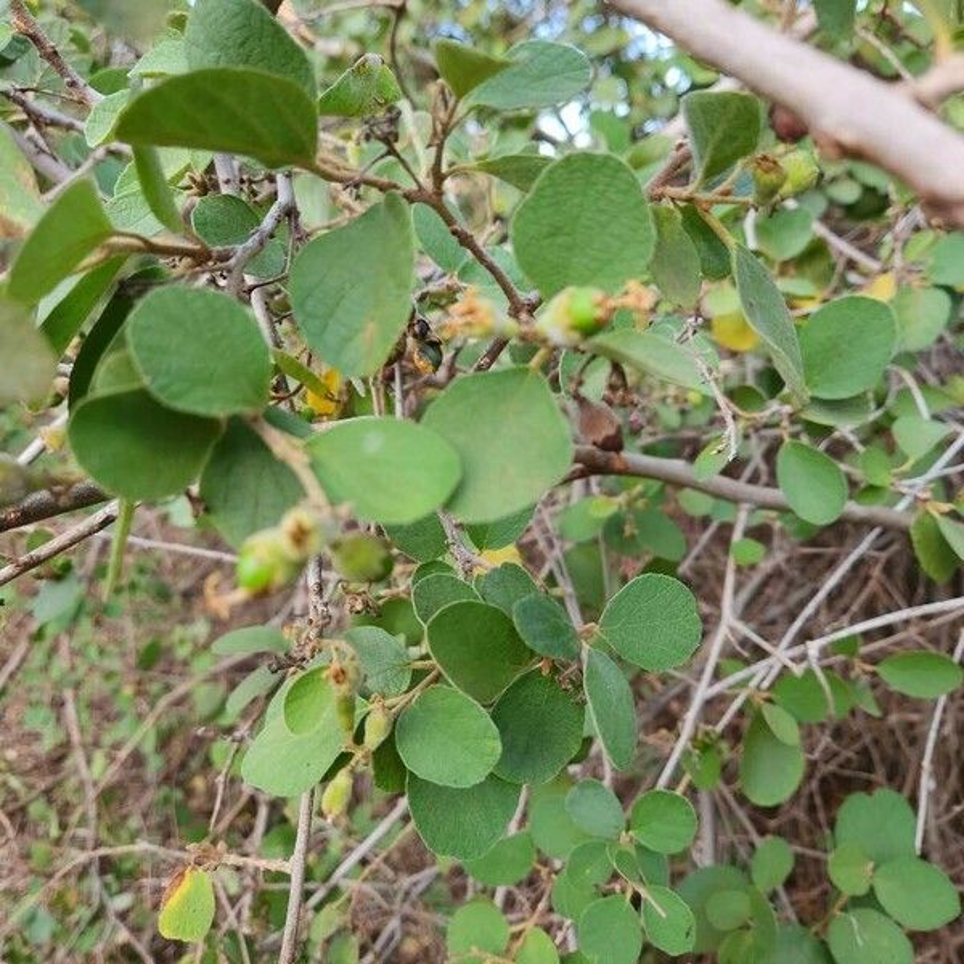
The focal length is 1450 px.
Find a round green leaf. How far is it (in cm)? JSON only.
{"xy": [357, 288], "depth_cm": 28.3}
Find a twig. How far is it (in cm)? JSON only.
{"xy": [931, 755], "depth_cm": 56.9}
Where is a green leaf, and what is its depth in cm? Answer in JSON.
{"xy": [225, 116], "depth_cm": 26.0}
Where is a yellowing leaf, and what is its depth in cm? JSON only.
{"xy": [187, 906], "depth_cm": 39.1}
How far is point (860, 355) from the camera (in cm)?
40.3
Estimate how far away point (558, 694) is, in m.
0.330
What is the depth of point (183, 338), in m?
0.259
